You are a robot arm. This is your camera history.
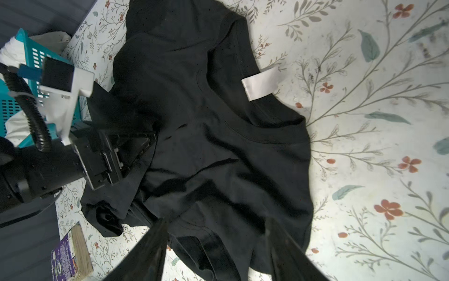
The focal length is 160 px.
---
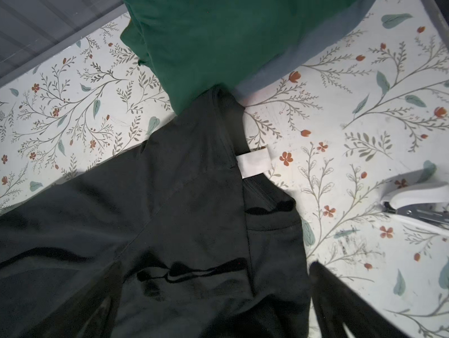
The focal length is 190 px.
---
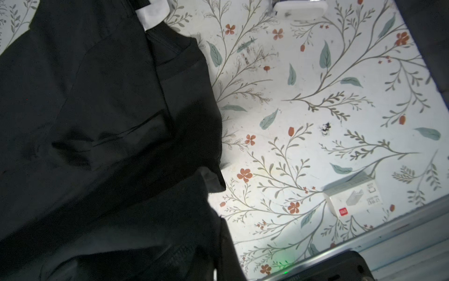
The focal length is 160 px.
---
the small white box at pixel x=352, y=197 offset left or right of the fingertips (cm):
right by 16.8
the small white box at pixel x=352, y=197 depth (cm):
19.2
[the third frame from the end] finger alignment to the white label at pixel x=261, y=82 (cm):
right by 6.2 / up by 5.4
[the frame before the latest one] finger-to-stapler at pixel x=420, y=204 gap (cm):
24.1
